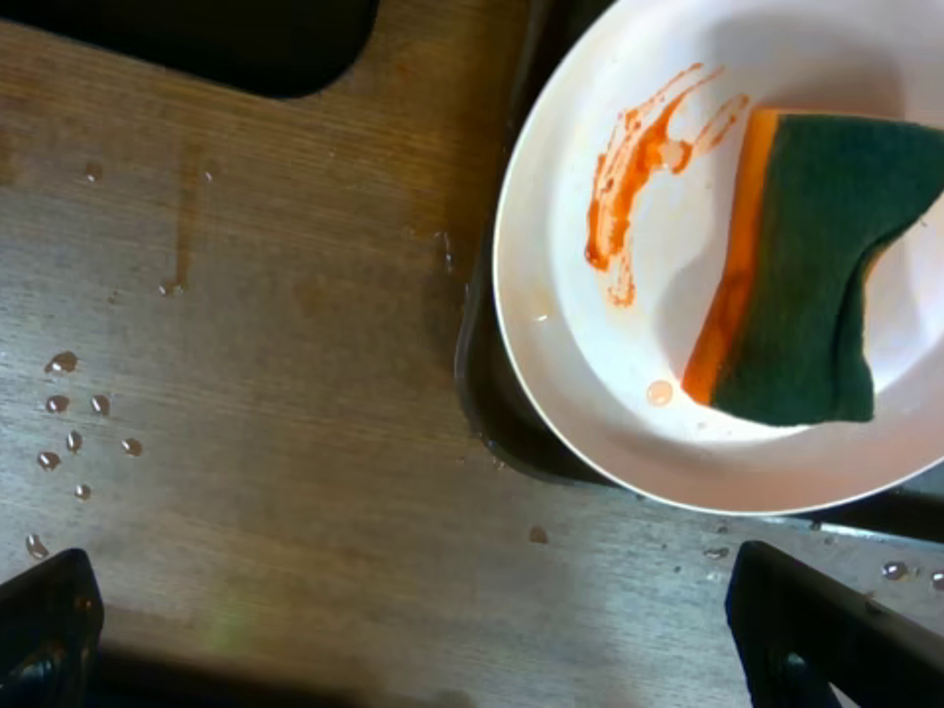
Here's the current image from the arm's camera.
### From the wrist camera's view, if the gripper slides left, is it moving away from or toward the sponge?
away from

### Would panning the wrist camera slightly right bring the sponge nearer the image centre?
yes

